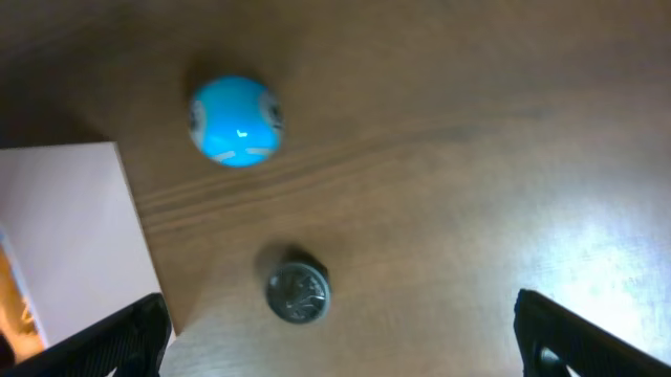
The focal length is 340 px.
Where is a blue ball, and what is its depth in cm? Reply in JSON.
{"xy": [236, 118], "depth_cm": 20.9}
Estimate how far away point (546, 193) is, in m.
0.24
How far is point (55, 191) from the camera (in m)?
0.22
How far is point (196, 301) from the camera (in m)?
0.31
